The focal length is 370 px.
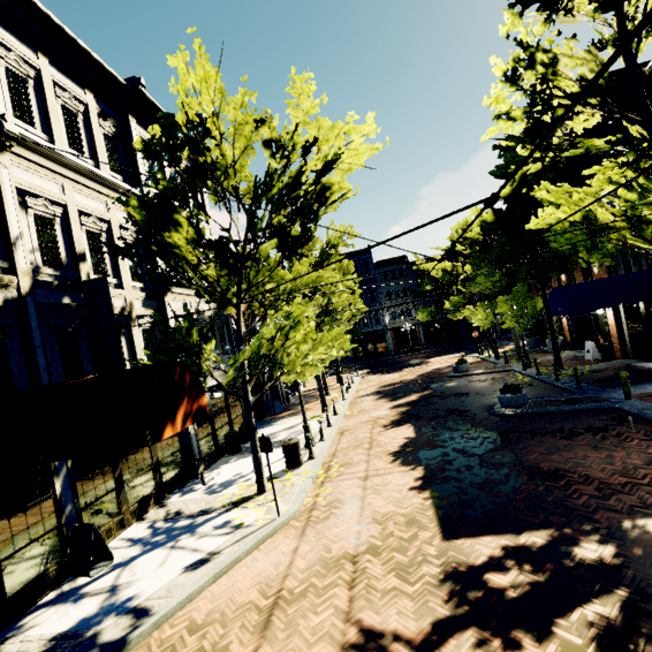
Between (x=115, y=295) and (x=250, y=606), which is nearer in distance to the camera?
(x=250, y=606)

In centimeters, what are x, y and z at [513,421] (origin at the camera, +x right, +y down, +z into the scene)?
(666, 338, 1287)

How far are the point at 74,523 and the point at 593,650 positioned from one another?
32.8ft

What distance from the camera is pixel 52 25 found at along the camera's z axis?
10.5 meters

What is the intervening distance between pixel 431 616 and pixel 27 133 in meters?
13.2

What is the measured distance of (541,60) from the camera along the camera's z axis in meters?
9.82

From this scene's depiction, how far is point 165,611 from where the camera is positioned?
6.33 m

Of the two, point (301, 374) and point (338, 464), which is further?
point (338, 464)

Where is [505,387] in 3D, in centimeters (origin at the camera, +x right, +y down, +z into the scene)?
(698, 240, 1413)

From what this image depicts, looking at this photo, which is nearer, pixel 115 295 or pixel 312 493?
pixel 312 493

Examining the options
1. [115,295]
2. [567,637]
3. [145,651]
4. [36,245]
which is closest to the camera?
[567,637]

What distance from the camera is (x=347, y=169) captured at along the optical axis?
10.9 metres

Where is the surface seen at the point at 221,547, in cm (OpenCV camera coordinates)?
(-228, 487, 806)

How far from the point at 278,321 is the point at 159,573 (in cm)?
574

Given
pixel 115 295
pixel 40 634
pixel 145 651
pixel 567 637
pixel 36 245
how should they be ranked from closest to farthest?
1. pixel 567 637
2. pixel 145 651
3. pixel 40 634
4. pixel 36 245
5. pixel 115 295

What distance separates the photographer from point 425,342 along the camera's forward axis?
4631 centimetres

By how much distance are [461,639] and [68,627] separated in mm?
6606

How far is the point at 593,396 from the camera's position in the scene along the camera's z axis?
1336 cm

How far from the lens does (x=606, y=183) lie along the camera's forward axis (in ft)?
36.5

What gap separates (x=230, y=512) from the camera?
32.1ft

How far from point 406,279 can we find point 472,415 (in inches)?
1357

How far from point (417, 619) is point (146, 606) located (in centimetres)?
478

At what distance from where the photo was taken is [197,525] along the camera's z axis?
9387 mm
